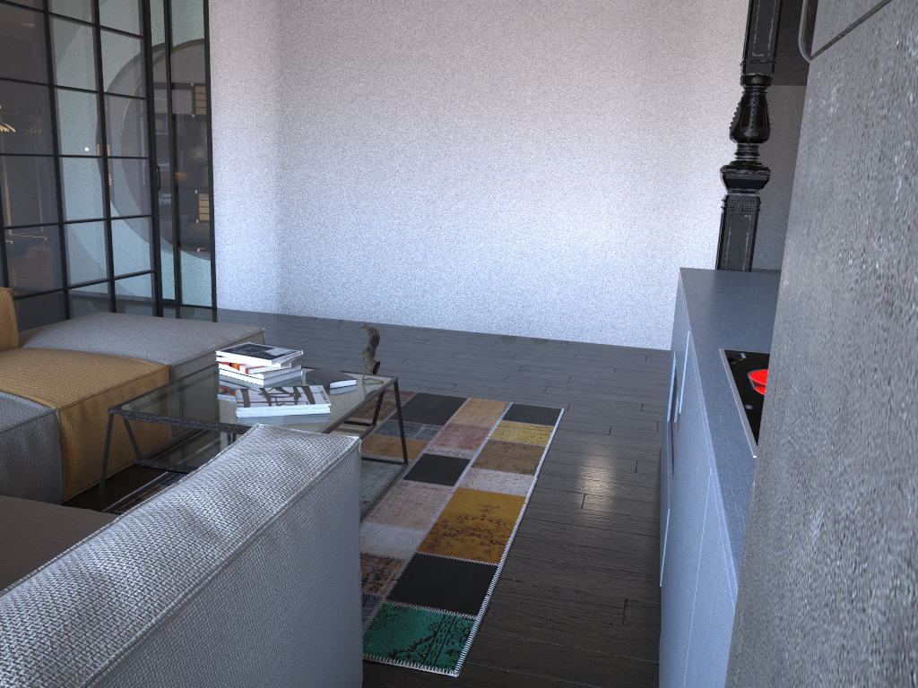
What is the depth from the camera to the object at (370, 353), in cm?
307.0
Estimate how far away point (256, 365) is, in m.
3.09
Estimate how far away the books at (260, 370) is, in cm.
311.3
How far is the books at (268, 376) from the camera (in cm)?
311.8
